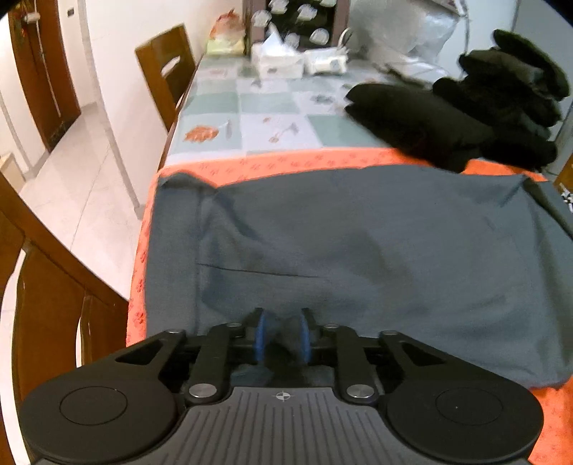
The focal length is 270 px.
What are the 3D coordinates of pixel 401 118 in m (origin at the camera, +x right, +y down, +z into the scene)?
(0.163, -0.179, 0.313)

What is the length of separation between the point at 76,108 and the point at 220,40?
305.4 centimetres

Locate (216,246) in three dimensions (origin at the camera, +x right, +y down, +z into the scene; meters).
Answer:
(-0.044, -0.002, 0.173)

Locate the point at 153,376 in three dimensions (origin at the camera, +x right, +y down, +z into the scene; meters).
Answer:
(-0.036, 0.035, 0.062)

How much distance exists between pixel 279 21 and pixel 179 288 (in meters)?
0.74

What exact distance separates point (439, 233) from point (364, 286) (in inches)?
3.81

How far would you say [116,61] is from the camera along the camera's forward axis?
0.66 m

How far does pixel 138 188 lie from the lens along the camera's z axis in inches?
45.13

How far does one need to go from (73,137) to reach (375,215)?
3000mm

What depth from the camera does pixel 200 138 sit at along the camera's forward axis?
33.2 centimetres

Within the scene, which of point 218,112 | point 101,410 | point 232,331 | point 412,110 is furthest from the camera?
point 218,112

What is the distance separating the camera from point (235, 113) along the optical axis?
38.4cm

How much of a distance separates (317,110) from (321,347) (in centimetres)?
41.6

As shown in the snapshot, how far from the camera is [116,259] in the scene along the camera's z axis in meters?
1.14

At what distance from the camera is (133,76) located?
28.76 inches

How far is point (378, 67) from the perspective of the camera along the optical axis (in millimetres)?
666

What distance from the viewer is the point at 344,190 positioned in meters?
0.23

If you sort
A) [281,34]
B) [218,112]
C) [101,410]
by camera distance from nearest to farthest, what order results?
[101,410], [218,112], [281,34]

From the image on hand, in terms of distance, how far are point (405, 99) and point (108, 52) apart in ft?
3.28

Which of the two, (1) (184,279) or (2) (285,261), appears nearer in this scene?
(1) (184,279)

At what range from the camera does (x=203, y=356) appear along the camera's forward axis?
7.6cm

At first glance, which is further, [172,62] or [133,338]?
[172,62]

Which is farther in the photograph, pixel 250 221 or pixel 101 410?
pixel 250 221
